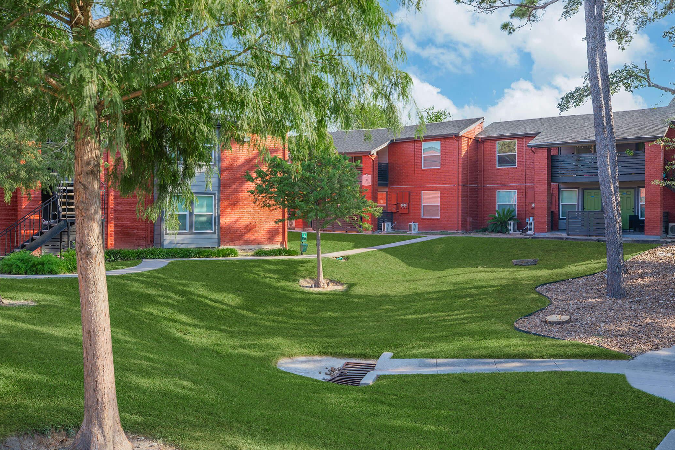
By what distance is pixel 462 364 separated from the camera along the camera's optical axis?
9.46 m

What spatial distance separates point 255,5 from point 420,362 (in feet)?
24.2

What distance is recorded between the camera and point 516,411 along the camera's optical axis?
6.71 meters

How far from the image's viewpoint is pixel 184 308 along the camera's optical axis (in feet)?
42.4

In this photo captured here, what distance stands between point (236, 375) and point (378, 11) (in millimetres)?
6043

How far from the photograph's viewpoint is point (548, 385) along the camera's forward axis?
7.65 metres

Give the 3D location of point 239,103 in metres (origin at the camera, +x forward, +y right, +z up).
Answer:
(5.00, -0.97, 1.20)

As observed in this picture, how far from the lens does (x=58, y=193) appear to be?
1836 centimetres

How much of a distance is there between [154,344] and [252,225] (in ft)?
47.0

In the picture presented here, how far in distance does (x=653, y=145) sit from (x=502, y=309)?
16.3m

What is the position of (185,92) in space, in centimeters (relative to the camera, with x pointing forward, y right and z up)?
(532, -161, 140)

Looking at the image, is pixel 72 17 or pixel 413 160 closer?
pixel 72 17

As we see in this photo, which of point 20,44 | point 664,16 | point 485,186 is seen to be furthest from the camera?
point 485,186

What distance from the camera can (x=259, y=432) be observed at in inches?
230

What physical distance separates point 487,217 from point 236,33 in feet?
97.5

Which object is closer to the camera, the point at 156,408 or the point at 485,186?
the point at 156,408

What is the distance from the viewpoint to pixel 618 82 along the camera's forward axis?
16.2 m

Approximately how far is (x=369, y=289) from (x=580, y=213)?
44.7 feet

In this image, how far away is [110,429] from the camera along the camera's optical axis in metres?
4.95

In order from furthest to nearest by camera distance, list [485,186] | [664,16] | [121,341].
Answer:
[485,186] > [664,16] > [121,341]

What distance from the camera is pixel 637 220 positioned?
26.5 metres

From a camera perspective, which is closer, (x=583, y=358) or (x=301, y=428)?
(x=301, y=428)

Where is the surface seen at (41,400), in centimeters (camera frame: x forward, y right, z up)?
(571, -332, -197)
